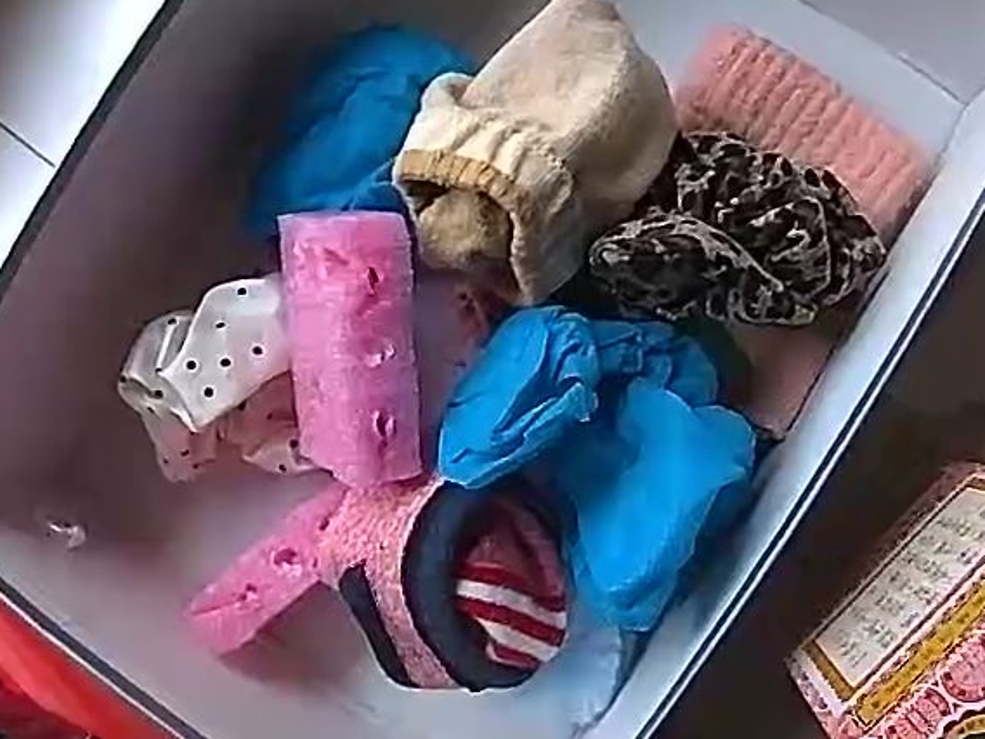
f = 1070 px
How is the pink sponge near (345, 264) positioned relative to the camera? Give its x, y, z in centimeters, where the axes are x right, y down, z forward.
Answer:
(-3.2, -4.0, 26.1)
